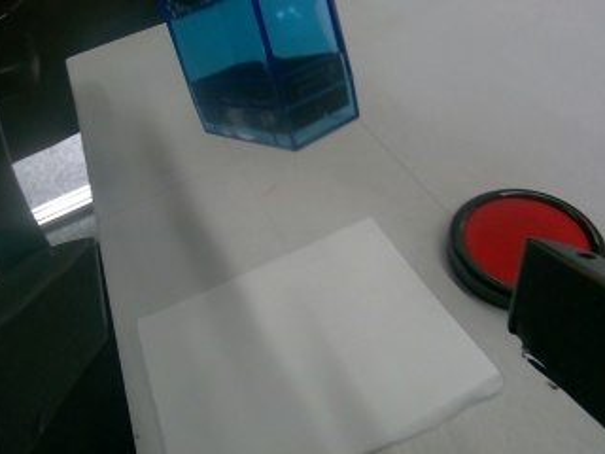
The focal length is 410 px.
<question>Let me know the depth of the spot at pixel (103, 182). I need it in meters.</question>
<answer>0.29</answer>
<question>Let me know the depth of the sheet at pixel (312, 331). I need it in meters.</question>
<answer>0.21</answer>
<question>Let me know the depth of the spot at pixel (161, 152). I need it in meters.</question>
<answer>0.31</answer>
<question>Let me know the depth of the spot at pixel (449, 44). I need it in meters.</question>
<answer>0.34</answer>
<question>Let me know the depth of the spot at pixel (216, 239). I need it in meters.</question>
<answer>0.25</answer>
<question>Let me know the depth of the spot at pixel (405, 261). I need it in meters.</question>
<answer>0.23</answer>
